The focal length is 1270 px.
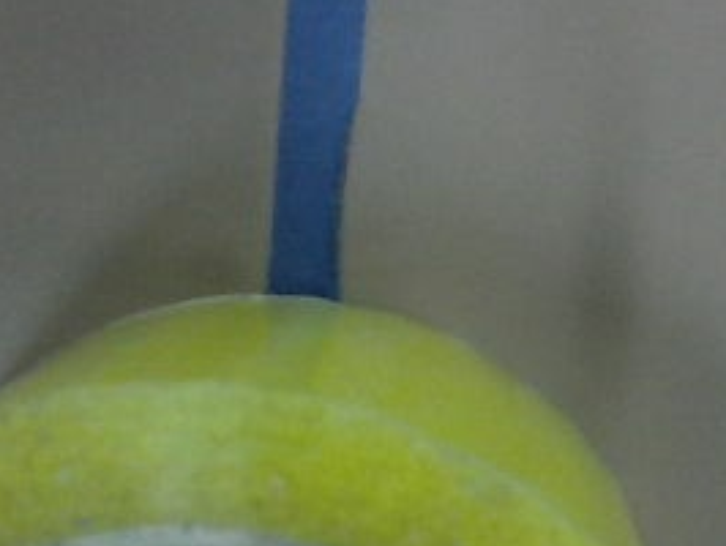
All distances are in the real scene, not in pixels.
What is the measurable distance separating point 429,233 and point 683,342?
0.120ft

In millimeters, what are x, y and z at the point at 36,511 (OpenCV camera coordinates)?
(-30, 23, 122)

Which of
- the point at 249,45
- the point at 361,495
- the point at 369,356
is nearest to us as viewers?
the point at 361,495

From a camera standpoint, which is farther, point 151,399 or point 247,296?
point 247,296

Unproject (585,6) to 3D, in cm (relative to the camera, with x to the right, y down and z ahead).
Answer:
(2.8, -3.3, 15.9)

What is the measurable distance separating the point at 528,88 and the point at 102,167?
5.6 cm

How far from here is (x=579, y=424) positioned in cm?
16.7

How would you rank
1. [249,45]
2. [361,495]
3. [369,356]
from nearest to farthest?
1. [361,495]
2. [369,356]
3. [249,45]

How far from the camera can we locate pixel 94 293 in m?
0.171

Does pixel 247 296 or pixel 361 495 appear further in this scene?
pixel 247 296

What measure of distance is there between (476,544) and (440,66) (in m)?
0.068

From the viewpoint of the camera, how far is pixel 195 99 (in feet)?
0.545

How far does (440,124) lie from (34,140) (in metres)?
0.052

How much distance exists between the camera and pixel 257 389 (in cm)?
12.0

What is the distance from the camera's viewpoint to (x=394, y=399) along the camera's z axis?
0.128 meters

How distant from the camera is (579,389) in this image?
166 millimetres

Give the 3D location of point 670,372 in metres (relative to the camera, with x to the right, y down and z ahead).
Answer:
(0.041, 0.013, 0.165)

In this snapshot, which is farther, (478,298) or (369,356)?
(478,298)

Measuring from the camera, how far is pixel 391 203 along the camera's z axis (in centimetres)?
16.5

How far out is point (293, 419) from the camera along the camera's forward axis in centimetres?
11.9

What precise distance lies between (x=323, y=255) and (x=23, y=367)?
0.043 m

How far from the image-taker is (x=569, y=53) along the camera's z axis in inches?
6.30
